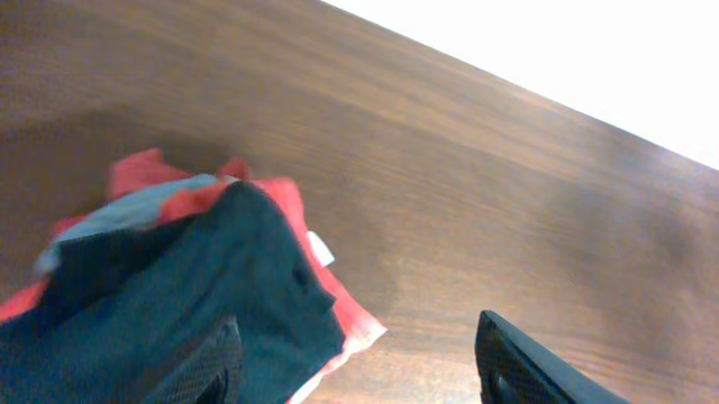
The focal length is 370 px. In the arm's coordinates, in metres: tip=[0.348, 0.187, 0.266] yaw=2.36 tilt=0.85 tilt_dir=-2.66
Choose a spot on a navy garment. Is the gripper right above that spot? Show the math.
Navy garment: at (226, 268)
Going straight down, the gripper lands at: (279, 332)
Error right in the image ≈ -0.037 m
Error up in the image ≈ 0.038 m
Image right, in the arm's axes = (cos(yaw), sin(yaw)) = (cos(2.36), sin(2.36)) = (-0.710, 0.704)
Image up, in the arm's axes = (-sin(yaw), cos(yaw)) = (-0.704, -0.710)
Move = error right × image right + error up × image up = -0.037 × (-0.710, 0.704) + 0.038 × (-0.704, -0.710) = (0.000, -0.053) m
Target = tip + move = (0.348, 0.187) + (0.000, -0.053) = (0.348, 0.134) m
Distance to move = √(0.000² + (-0.053)²) = 0.053 m
Lined up (within 0.02 m)? 0.053 ≥ 0.02, so no
